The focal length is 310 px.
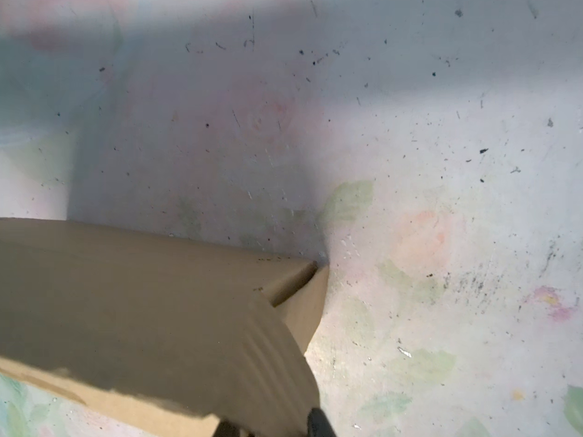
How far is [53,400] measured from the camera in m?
0.355

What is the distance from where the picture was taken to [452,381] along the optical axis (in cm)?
25.0

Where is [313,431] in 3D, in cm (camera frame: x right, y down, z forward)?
(0.5, 5.1, 7.7)

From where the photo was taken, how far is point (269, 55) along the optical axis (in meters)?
0.265

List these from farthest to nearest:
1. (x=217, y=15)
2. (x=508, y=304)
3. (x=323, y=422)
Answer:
(x=217, y=15), (x=508, y=304), (x=323, y=422)

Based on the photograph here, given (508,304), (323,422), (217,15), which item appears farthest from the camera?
(217,15)

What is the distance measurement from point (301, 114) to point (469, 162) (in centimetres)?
12.8

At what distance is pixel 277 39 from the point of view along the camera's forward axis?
0.263m

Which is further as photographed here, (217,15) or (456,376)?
(217,15)

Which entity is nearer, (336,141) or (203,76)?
(336,141)

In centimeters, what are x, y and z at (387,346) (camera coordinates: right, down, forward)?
(7.9, 10.1, 25.9)

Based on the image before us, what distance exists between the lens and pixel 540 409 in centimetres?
23.7

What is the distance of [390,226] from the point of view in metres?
0.253

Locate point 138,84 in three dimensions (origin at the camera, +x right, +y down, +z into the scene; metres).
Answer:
(-0.144, -0.116, 0.294)

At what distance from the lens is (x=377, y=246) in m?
0.256

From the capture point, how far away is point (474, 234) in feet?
0.788

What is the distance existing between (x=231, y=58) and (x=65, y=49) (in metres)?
0.180

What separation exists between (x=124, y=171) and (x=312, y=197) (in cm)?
18.9

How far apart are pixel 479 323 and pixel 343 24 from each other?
234 millimetres

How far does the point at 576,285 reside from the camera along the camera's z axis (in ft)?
0.749

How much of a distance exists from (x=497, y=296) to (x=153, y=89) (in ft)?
1.079

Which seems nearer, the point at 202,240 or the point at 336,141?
the point at 336,141
